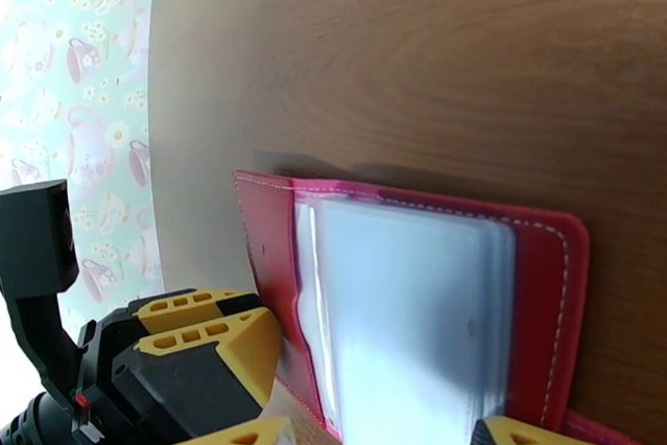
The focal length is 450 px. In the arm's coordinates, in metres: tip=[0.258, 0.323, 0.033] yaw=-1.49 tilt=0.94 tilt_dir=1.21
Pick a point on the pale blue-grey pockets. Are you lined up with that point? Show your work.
Pale blue-grey pockets: at (415, 319)
Going straight down, the gripper lands at: (453, 402)
Gap right in the picture ≈ -0.011 m
Gap up in the picture ≈ 0.020 m
Picture right, in the arm's axes = (cos(yaw), sin(yaw)) = (cos(-1.49), sin(-1.49)) = (0.081, -0.997)
Picture up, in the arm's axes = (-sin(yaw), cos(yaw)) = (0.997, 0.081)
Move = gap right × picture right + gap up × picture up = -0.011 × (0.081, -0.997) + 0.020 × (0.997, 0.081) = (0.019, 0.013) m
Goal = tip + move = (0.258, 0.323) + (0.019, 0.013) = (0.277, 0.336) m
Distance to move = √(0.019² + 0.013²) = 0.023 m
Lined up (within 0.02 m)? 0.023 ≥ 0.02, so no
